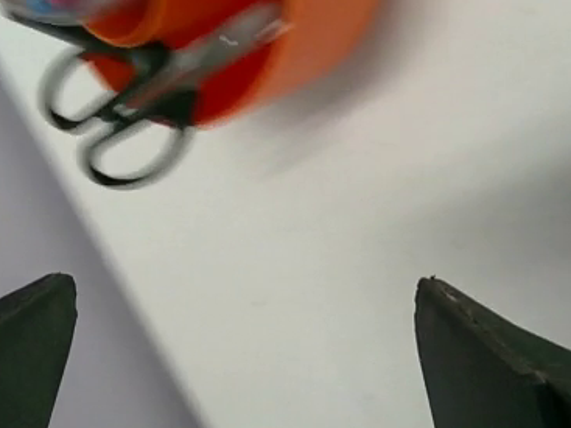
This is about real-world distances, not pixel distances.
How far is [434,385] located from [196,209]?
1.117ft

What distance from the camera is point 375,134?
0.336 meters

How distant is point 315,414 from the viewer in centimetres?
47.1

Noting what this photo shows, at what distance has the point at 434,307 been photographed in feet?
0.432

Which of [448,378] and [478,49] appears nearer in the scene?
[448,378]

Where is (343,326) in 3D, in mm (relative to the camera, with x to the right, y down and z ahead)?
(38, 75, 411)

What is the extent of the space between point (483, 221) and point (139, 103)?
0.596ft

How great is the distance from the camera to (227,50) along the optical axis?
0.870 ft

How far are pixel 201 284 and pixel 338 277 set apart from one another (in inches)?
5.48

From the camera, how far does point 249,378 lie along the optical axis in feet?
1.650

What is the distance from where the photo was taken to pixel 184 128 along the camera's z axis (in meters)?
0.282

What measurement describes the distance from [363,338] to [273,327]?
0.080 meters

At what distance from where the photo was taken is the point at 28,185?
1.839 feet

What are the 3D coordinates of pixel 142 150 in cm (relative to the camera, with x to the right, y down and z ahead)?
(-11.0, -4.9, 46.5)

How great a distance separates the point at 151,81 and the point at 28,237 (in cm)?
34.2

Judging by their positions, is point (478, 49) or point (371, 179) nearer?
point (478, 49)

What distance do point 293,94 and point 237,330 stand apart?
21.2cm

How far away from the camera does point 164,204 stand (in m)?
0.478

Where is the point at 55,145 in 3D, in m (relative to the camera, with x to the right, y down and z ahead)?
(-0.206, -0.061, 0.538)

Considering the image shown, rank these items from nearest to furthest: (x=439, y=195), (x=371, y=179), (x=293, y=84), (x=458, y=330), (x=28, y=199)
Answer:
(x=458, y=330), (x=293, y=84), (x=439, y=195), (x=371, y=179), (x=28, y=199)

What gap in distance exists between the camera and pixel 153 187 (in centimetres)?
47.6

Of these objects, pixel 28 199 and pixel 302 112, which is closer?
pixel 302 112

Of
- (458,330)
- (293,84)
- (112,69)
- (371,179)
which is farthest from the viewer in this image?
(371,179)
